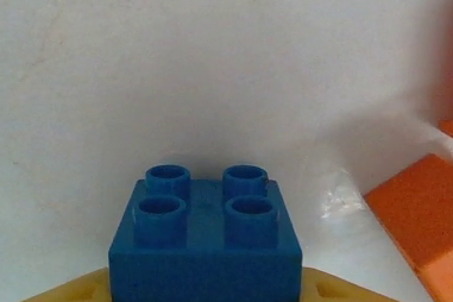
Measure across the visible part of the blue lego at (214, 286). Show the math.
Real size ≈ 3.1 cm
Edges: (111, 286), (300, 286)
Size in the image = 300 - 111 = 189 px
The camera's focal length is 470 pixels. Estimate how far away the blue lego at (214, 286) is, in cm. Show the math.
Depth = focal length * real size / size in the image = 470 * 3.1 / 189 = 7.7 cm
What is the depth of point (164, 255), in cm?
7.5
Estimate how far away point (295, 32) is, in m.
0.10
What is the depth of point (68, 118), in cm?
10.8
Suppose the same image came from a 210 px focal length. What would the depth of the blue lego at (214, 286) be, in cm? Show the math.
Depth = focal length * real size / size in the image = 210 * 3.1 / 189 = 3.4 cm
